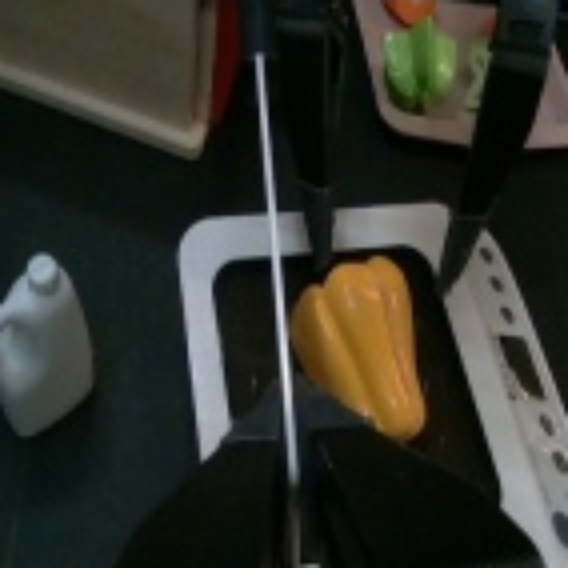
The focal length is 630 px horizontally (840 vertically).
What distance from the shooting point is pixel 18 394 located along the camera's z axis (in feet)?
0.813

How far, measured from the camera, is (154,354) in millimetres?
296

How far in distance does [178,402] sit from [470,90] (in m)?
0.245

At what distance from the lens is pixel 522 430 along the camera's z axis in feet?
0.919

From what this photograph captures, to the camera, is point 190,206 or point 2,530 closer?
point 2,530

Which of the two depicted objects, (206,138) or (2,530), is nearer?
(2,530)

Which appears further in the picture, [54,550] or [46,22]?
[46,22]

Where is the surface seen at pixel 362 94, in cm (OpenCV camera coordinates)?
(4.9, -9.0, 40.1)

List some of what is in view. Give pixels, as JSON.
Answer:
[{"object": "cleaver", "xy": [274, 202]}]

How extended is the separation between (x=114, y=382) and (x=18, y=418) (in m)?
0.044

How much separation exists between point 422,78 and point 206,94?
13.3cm

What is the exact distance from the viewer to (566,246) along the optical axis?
36.4cm

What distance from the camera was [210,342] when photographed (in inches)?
10.55

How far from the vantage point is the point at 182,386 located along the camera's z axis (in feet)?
0.954

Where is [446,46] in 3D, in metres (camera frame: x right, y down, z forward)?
(0.098, -0.109, 0.386)

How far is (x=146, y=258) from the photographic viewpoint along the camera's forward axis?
1.050 feet

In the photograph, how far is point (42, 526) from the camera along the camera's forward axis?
0.827 ft

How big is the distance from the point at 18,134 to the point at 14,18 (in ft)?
0.150
